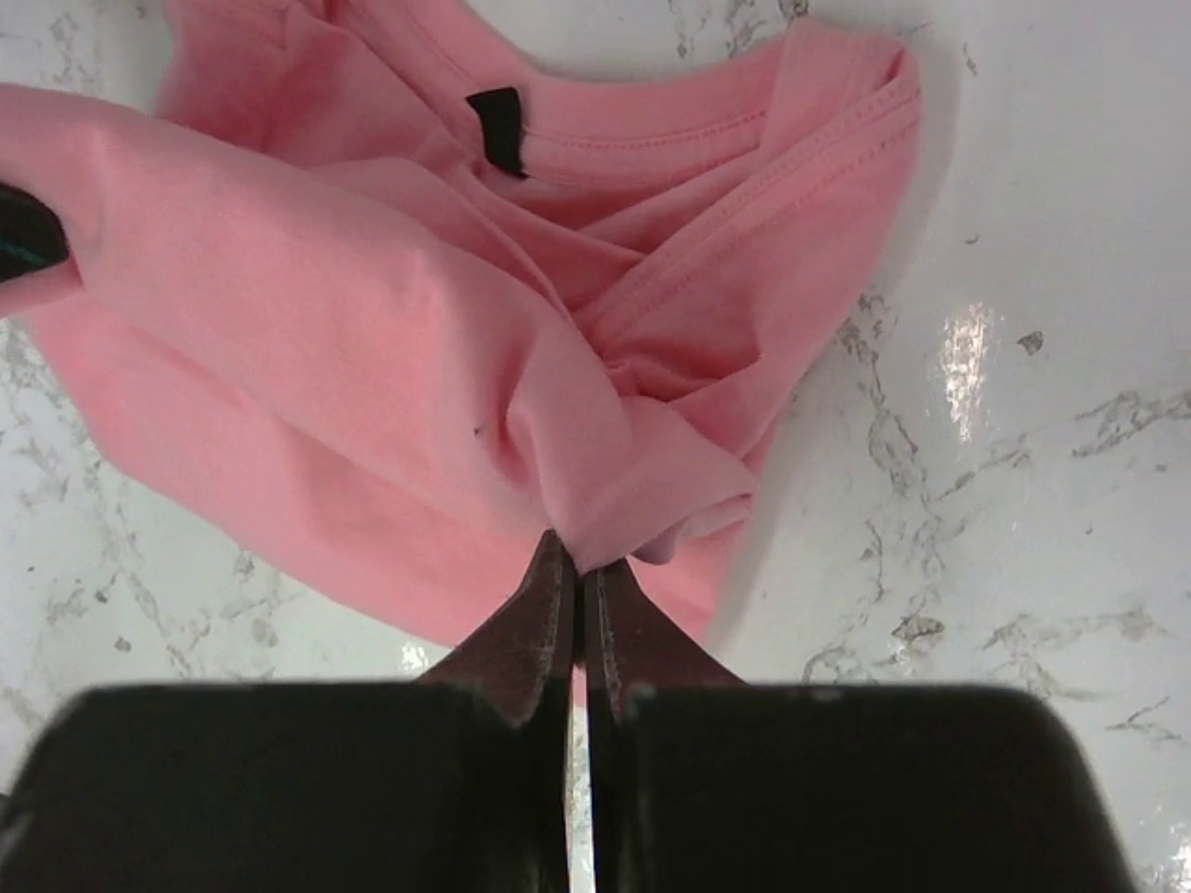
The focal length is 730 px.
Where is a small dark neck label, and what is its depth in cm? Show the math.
Position in the image: (497, 106)
Endpoints: (490, 90), (519, 177)
Size in pixels = √((519 − 490)² + (177 − 90)²) = 92 px
Real size ≈ 2.2 cm
Distance from the camera = focal length × real size / size in pixels = 730 × 2.2 / 92 = 17.5 cm
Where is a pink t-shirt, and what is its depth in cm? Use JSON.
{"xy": [399, 358], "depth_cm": 14.9}
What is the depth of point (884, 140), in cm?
14.9
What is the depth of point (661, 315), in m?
0.18
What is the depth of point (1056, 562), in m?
0.18
